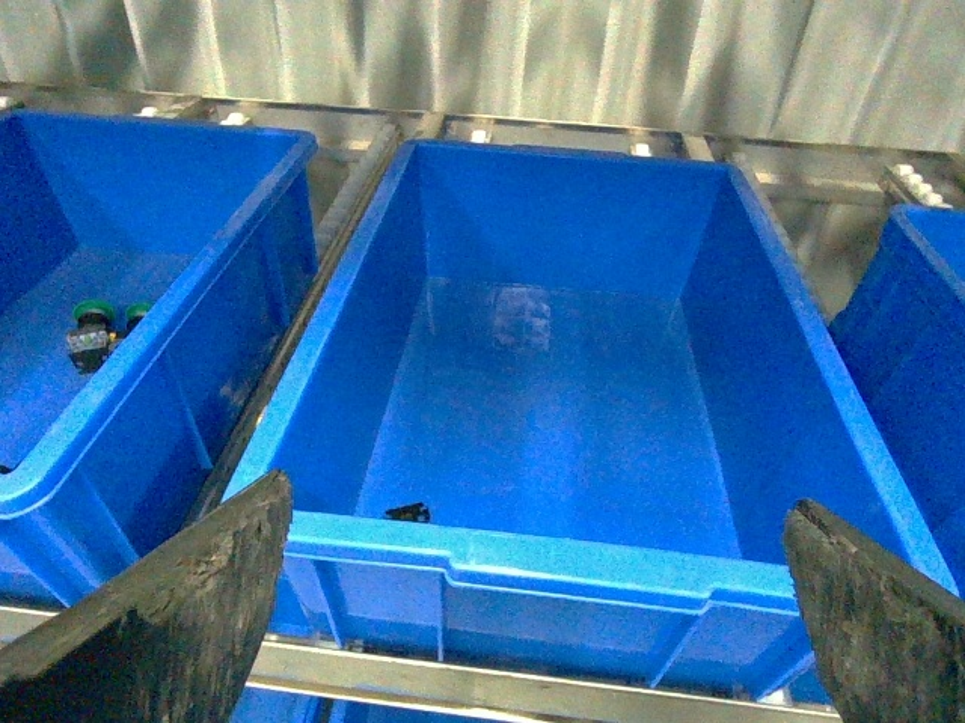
**Question:** how far till the fingertips are even with the small black scrap at (419,508)
**Answer:** Approximately 28.8 cm.

**Question:** how much do we translate the arm in the plane perpendicular to the gripper's axis to target the small black scrap at (419,508)
**Answer:** Shift 5.9 cm left and 27.0 cm down.

